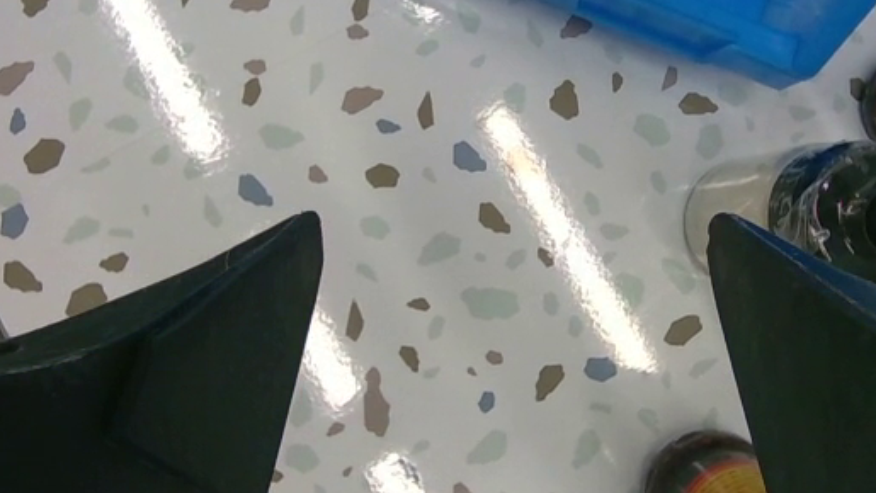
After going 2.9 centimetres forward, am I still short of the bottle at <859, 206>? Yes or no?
Yes
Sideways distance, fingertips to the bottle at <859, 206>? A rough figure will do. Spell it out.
Right: twelve centimetres
